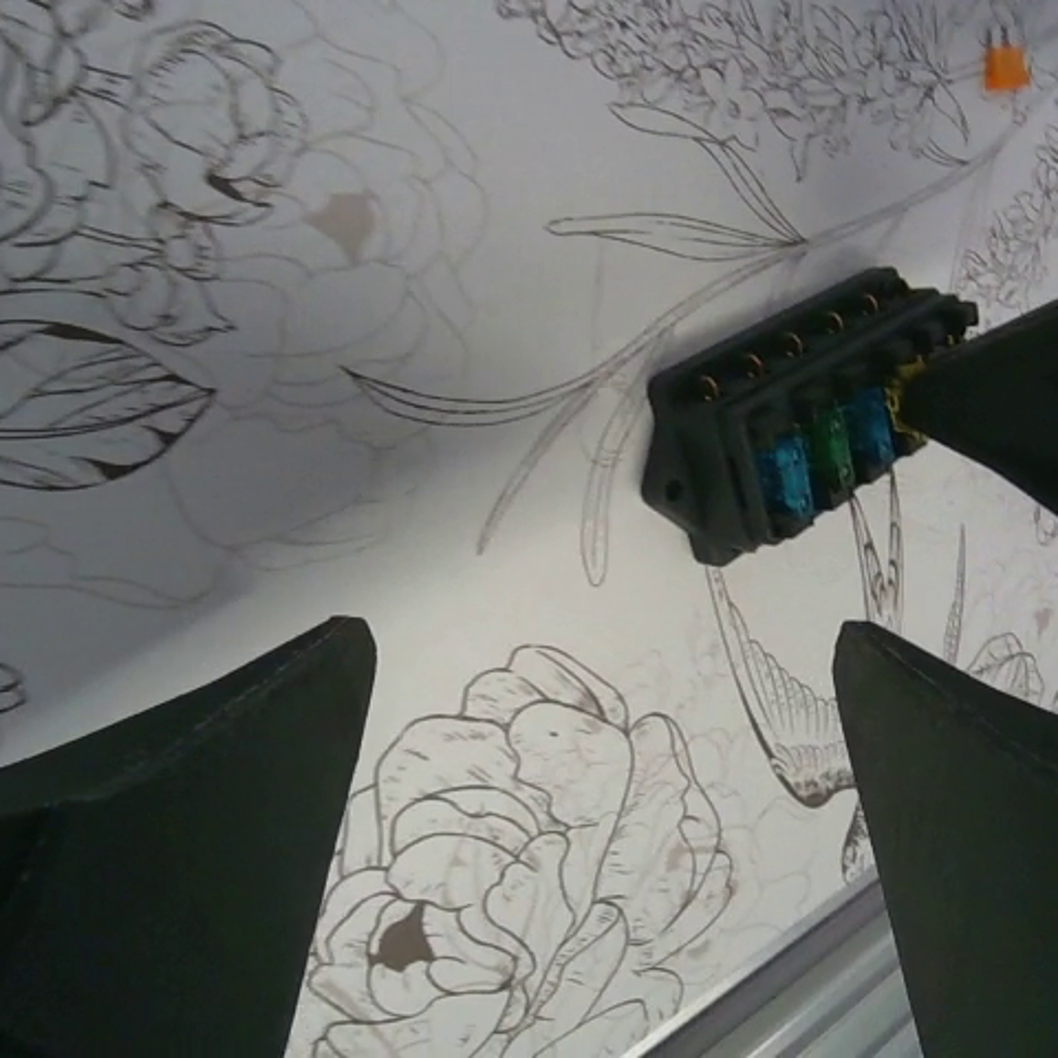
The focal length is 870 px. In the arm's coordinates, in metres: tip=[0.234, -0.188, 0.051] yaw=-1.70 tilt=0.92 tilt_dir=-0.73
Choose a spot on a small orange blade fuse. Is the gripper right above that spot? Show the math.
Small orange blade fuse: pixel (1008, 67)
Spot straight below the gripper: (450, 587)
Gap right in the picture ≈ 0.201 m
Gap up in the picture ≈ 0.146 m
Picture right, in the arm's axes = (cos(yaw), sin(yaw)) = (cos(-1.70), sin(-1.70)) = (-0.129, -0.992)
Picture up, in the arm's axes = (-sin(yaw), cos(yaw)) = (0.992, -0.129)
Move = gap right × picture right + gap up × picture up = 0.201 × (-0.129, -0.992) + 0.146 × (0.992, -0.129) = (0.119, -0.218) m
Goal = tip + move = (0.234, -0.188) + (0.119, -0.218) = (0.353, -0.406) m
Length of the move = √(0.119² + (-0.218)²) = 0.248 m
Lined up (within 0.02 m)? 0.248 ≥ 0.02, so no
